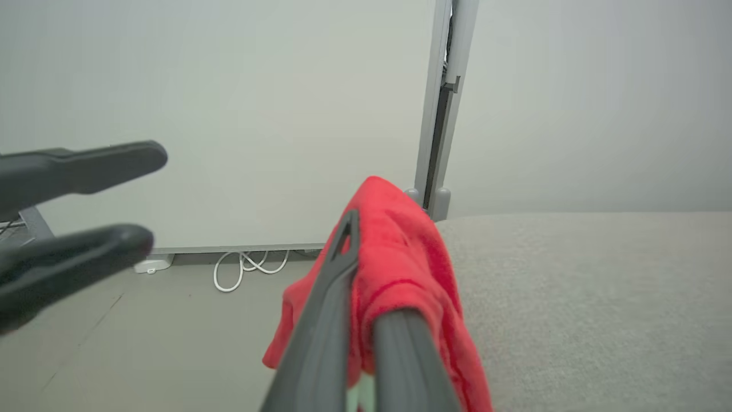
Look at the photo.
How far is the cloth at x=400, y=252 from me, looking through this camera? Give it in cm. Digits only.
8.2
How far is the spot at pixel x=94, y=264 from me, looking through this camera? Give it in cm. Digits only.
10.2
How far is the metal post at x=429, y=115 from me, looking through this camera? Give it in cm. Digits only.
61.3
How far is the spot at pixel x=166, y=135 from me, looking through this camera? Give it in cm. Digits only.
59.5
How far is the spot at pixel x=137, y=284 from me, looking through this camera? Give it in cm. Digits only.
73.7
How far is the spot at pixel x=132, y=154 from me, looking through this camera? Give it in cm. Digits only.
8.6
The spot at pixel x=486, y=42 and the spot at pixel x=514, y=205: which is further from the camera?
spot at pixel x=514, y=205
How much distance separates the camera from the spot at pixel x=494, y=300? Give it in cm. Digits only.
27.1
